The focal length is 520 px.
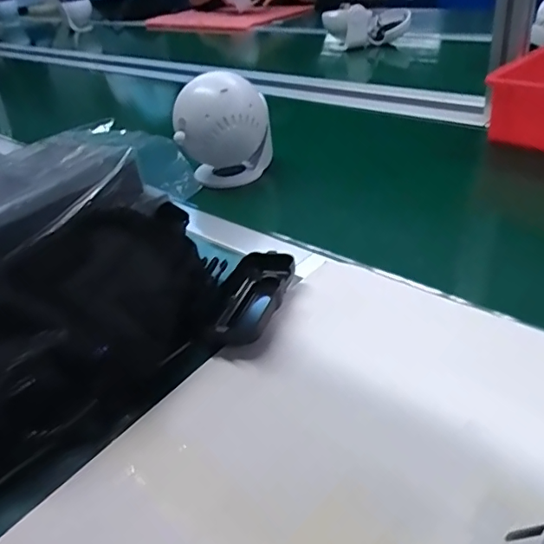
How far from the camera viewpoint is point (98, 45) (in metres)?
1.912

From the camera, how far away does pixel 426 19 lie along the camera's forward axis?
1196 millimetres

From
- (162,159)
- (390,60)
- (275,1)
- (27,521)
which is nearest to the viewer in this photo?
(27,521)

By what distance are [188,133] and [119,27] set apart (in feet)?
5.179

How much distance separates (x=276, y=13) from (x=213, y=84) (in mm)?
1203

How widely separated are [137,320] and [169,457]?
0.326 ft

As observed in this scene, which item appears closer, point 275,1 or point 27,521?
point 27,521

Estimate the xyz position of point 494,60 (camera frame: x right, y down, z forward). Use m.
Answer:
(0.307, -0.292, 0.713)

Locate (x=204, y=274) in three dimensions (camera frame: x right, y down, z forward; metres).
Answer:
(-0.057, 0.002, 0.432)

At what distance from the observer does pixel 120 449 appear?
34.1 centimetres

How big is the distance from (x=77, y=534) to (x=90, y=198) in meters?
0.283

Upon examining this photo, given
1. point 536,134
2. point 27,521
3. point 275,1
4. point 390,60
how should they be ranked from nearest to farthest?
point 27,521
point 536,134
point 390,60
point 275,1

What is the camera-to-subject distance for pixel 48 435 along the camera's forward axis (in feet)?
1.130

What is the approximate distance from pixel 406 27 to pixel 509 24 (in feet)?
1.827

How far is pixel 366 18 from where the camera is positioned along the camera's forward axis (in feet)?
3.814

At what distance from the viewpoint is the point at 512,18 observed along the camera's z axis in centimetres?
68.5

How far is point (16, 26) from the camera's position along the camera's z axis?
6.573 ft

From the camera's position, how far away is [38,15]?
2.239 meters

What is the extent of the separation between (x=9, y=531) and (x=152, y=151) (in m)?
0.352

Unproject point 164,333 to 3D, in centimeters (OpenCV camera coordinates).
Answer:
(-8.1, 4.7, 38.8)

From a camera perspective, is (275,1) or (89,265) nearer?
(89,265)

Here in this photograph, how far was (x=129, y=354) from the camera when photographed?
1.222 feet
